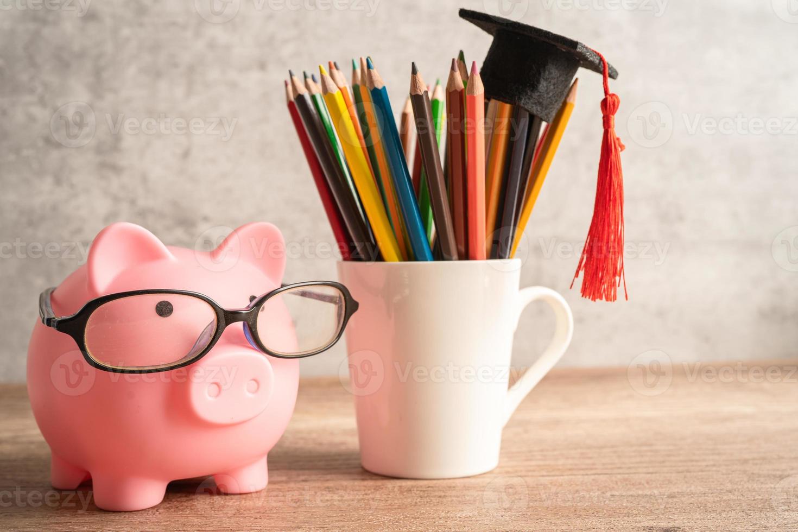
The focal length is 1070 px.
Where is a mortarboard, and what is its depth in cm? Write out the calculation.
Position in the image: (543, 93)
Endpoints: (514, 21), (625, 292)
Span in pixels = √((625 − 514)² + (292 − 21)²) = 293 px
Real span ≈ 14.0 cm
Depth = focal length × real span / span in pixels = 1070 × 14.0 / 293 = 51.1 cm
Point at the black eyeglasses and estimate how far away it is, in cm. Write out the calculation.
Position in the image: (200, 324)
Endpoints: (44, 324), (355, 309)
Span in pixels = √((355 − 44)² + (324 − 309)²) = 311 px
Real span ≈ 13.4 cm
Depth = focal length × real span / span in pixels = 1070 × 13.4 / 311 = 46.1 cm
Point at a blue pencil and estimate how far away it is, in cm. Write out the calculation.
Position in the image: (398, 166)
Endpoints: (368, 58), (424, 259)
Span in pixels = √((424 − 368)² + (259 − 58)²) = 209 px
Real span ≈ 9.8 cm
Depth = focal length × real span / span in pixels = 1070 × 9.8 / 209 = 50.2 cm
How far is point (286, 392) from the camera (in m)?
0.49
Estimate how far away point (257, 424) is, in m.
0.48
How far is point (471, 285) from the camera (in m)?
0.52
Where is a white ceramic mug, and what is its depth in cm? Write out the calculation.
Position in the image: (439, 361)
Endpoints: (405, 476), (469, 261)
Span in pixels = √((469 − 405)² + (476 − 261)²) = 224 px
Real span ≈ 11.0 cm
Depth = focal length × real span / span in pixels = 1070 × 11.0 / 224 = 52.5 cm
